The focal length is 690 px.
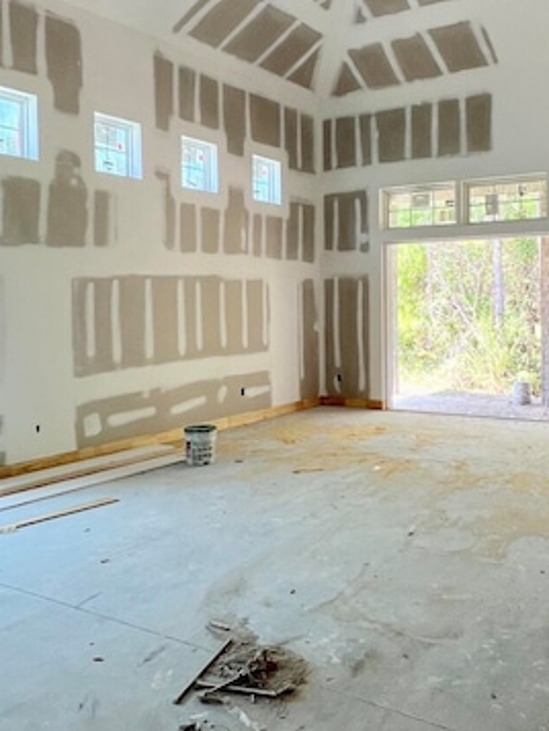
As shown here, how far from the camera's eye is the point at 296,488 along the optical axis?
5199mm

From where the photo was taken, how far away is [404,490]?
196 inches

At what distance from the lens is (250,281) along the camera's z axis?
8060 mm

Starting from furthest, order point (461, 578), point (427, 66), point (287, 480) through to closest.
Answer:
point (427, 66), point (287, 480), point (461, 578)

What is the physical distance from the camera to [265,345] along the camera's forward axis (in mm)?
8349

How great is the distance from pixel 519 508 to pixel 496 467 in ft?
3.73

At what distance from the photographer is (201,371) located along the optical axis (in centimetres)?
747

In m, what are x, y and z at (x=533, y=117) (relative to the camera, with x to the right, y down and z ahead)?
(2.94, -2.79, 7.26)

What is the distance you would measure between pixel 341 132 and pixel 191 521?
602cm

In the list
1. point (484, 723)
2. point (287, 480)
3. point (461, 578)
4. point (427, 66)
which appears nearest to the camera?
point (484, 723)

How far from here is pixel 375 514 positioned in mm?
4437

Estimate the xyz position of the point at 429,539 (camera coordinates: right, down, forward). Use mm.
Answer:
(915, 977, 3932)

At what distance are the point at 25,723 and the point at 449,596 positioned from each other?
1749mm

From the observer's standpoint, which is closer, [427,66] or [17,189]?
[17,189]

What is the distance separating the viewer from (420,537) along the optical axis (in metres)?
3.98

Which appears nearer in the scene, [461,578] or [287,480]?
[461,578]

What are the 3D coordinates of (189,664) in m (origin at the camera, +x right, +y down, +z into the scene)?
(-0.29, 1.10, 2.73)

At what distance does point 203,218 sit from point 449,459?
142 inches

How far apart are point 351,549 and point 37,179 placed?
3.96 m

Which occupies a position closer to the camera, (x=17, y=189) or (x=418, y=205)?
(x=17, y=189)

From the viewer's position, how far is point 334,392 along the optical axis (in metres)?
9.21

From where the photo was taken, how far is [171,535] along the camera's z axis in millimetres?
4277

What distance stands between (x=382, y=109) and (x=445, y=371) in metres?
4.38
